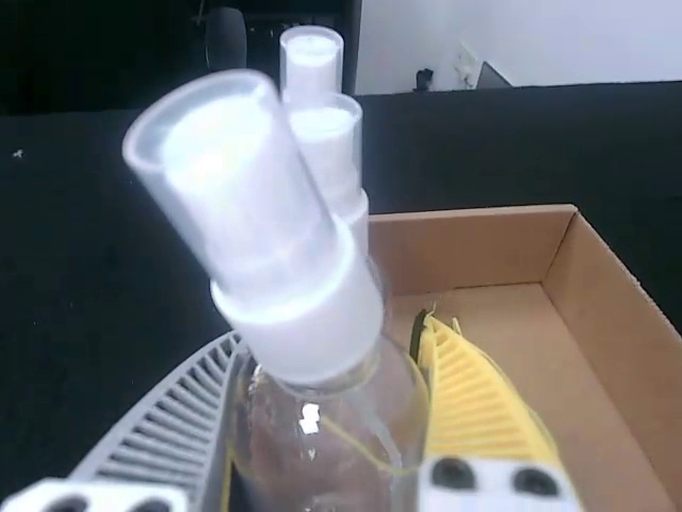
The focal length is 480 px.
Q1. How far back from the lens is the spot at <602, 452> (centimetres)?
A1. 20.1cm

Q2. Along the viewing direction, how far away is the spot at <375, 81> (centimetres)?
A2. 199.3cm

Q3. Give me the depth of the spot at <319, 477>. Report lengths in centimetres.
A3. 9.1cm

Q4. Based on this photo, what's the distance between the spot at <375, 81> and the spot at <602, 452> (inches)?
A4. 76.9in

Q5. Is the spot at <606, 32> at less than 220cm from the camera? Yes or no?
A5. yes

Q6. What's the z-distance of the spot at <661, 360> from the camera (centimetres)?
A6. 19.5cm

